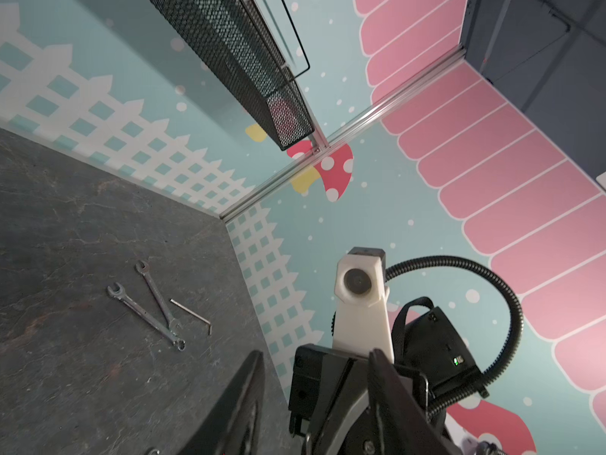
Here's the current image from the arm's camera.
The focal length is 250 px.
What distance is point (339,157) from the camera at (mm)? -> That's 851 millimeters.
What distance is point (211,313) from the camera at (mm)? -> That's 615 millimeters.
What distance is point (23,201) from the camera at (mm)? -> That's 387 millimeters.
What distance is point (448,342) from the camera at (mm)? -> That's 233 millimeters.
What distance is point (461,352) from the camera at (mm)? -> That's 225 millimeters.
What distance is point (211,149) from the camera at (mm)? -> That's 687 millimeters.
